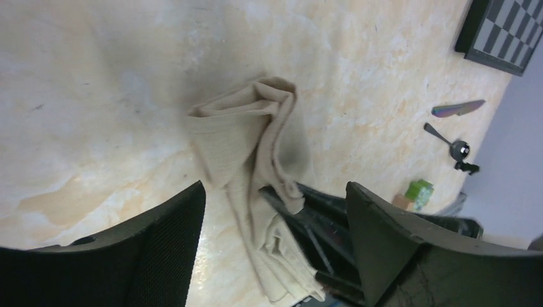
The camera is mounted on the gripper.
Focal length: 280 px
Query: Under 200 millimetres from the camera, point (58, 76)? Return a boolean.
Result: True
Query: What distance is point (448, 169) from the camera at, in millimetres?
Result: 571 millimetres.
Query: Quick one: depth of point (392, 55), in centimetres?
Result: 29.4 centimetres.
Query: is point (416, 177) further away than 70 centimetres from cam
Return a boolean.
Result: False
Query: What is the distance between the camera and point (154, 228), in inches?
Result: 3.4 inches.
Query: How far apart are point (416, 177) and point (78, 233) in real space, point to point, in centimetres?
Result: 47.9 centimetres.
